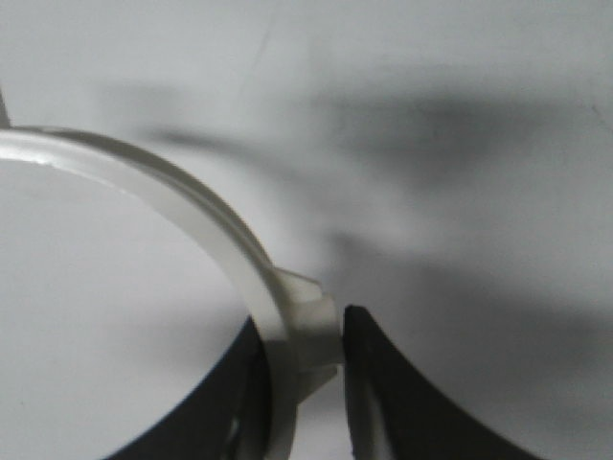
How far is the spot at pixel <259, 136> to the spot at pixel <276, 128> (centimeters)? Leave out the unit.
0.6

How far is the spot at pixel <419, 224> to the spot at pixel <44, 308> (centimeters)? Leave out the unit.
13.3

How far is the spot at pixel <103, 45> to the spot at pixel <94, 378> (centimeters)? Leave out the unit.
11.5

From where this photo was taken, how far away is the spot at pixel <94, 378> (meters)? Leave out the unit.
0.169

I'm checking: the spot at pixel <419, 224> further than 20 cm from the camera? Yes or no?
No

